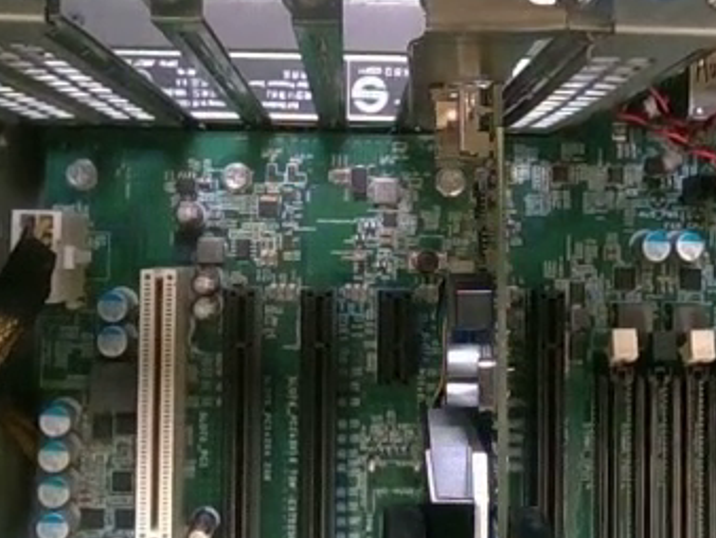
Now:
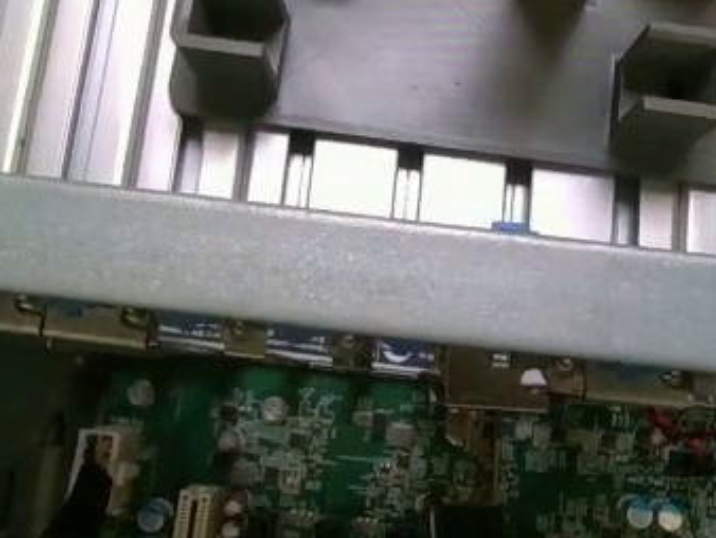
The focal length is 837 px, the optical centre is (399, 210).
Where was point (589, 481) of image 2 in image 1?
[598, 220]
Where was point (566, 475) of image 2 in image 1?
[572, 216]
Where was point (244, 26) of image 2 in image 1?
out of view
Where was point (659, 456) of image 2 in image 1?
[672, 186]
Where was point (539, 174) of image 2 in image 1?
out of view
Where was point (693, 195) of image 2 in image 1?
out of view
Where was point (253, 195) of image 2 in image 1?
out of view
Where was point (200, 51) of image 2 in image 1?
out of view
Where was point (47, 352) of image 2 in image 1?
out of view
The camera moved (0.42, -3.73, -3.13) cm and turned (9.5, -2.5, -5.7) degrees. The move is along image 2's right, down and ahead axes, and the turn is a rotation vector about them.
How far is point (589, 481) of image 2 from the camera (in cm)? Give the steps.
Same point in image 1: (598, 220)
Lens distortion: small
Without the rotation = (598, 220) rotated by (-9.5, 2.5, 5.7) degrees = (632, 383)
Disparity in y = 383 - 481 = -98 px
Pixels from centre = 383 - 210 = 173 px
Depth = (focal length * move down - pixels from centre * move ahead) / disparity = (837 * (-3.73) - 173 * (-3.13)) / (-98) = (-3122.01 - (-541.49)) / (-98) = -2580.52 / (-98) = 26.3 cm
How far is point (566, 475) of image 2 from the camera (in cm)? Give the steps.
Same point in image 1: (572, 216)
Lens distortion: small
Without the rotation = (572, 216) rotated by (-9.5, 2.5, 5.7) degrees = (605, 376)
Disparity in y = 376 - 475 = -99 px
Pixels from centre = 376 - 210 = 166 px
Depth = (focal length * move down - pixels from centre * move ahead) / disparity = (837 * (-3.73) - 166 * (-3.13)) / (-99) = (-3122.01 - (-519.58)) / (-99) = -2602.43 / (-99) = 26.3 cm
